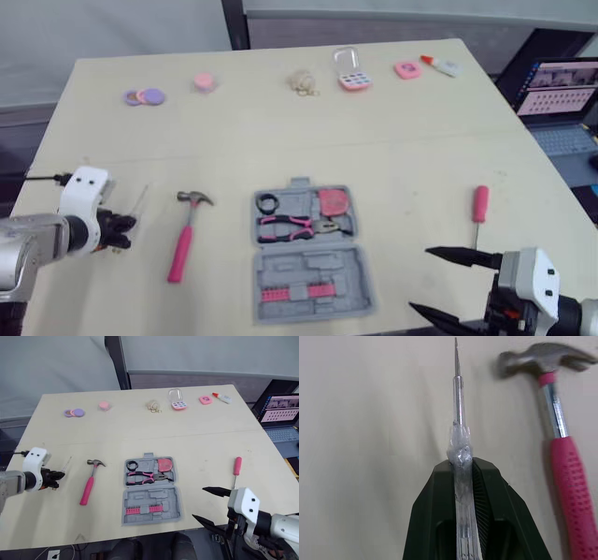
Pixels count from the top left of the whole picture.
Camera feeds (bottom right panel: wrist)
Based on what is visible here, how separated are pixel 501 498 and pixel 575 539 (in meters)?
0.118

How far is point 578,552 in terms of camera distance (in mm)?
135

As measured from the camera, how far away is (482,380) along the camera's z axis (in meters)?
0.159

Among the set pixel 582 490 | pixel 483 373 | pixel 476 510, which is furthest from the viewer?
pixel 483 373

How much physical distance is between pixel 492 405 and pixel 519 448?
1.69 inches

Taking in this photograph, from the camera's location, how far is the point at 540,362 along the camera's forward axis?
14.7 cm

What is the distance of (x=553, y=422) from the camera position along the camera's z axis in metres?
0.144

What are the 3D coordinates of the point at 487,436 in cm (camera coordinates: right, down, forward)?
(3.3, -0.9, 15.4)

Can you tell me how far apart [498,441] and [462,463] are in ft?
0.239

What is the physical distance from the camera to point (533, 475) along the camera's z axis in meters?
0.153

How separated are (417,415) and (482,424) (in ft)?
0.190

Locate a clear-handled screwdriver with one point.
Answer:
(459, 453)

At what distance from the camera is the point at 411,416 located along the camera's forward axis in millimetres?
165

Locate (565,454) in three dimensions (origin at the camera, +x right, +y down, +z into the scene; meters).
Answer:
(0.090, 0.006, 0.139)

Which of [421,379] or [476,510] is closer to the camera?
[476,510]

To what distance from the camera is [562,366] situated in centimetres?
15.8

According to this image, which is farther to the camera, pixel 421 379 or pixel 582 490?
pixel 421 379

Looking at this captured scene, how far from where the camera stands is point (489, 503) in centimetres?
6.2
